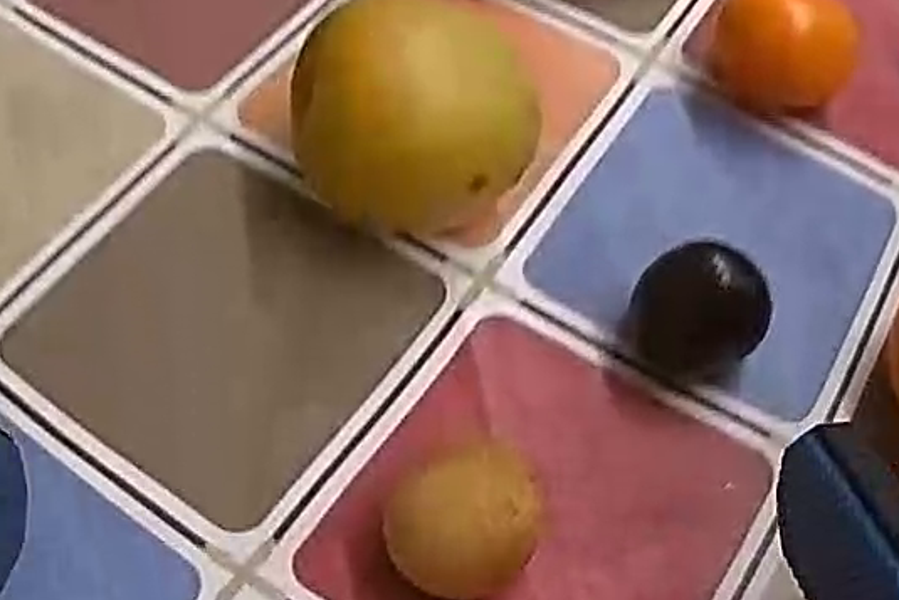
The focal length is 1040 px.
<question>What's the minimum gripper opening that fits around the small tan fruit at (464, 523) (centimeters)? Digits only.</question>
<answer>3</answer>
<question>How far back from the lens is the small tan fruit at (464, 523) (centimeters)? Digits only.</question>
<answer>16</answer>
